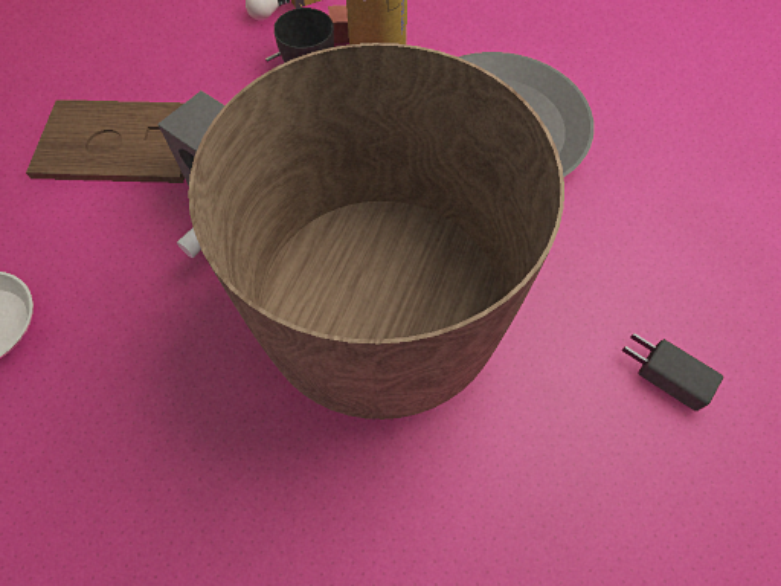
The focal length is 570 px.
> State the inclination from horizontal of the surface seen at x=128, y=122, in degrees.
0°
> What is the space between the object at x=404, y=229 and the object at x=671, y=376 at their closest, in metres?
0.08 meters
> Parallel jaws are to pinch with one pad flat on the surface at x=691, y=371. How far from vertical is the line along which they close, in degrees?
0°
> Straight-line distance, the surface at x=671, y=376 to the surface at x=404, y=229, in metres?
0.22 meters
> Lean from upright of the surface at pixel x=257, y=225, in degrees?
3°
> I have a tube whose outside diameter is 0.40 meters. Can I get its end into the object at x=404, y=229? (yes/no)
no
